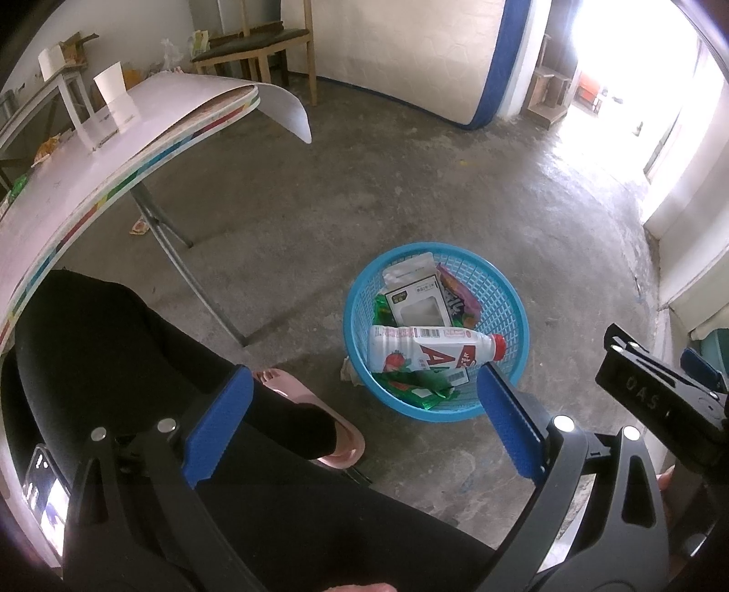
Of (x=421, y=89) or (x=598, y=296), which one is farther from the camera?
(x=421, y=89)

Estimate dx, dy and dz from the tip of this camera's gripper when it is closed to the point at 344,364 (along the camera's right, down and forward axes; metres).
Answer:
(-0.044, 0.113, 0.434)

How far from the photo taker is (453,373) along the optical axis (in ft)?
1.396

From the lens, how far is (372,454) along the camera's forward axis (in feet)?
1.600

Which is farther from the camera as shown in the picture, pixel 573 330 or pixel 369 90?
pixel 369 90

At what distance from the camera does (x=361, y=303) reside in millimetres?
400

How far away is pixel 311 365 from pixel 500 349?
381 mm

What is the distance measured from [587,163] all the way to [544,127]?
340 millimetres

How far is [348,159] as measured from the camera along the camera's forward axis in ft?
2.958

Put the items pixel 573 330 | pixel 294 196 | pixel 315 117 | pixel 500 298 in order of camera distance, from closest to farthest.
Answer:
pixel 500 298 → pixel 573 330 → pixel 294 196 → pixel 315 117

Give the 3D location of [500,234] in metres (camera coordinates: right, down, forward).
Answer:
(0.393, -0.172, 0.741)

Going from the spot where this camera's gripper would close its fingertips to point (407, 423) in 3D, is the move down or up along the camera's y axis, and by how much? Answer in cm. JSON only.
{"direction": "down", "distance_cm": 22.7}

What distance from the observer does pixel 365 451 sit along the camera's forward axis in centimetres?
49.1

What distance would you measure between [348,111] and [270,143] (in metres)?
0.405

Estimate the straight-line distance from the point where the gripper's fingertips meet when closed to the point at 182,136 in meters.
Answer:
0.185

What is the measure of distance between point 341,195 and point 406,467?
29.33 inches

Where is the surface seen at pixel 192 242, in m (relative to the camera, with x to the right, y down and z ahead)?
(-0.535, -0.155, 0.730)

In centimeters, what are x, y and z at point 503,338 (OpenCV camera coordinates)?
(21.0, 6.8, 38.8)

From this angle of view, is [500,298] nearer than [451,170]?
Yes

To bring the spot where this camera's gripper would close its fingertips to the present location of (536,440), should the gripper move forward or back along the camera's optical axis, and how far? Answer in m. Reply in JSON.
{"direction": "back", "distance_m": 0.066}

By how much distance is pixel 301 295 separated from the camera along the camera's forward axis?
65.4 centimetres

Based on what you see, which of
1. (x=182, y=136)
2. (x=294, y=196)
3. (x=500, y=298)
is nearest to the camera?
(x=182, y=136)

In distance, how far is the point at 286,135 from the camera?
100.1 centimetres

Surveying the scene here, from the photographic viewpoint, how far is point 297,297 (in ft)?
2.138

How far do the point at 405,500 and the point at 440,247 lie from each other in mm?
485

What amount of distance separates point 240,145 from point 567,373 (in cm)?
139.2

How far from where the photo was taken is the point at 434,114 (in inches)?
42.82
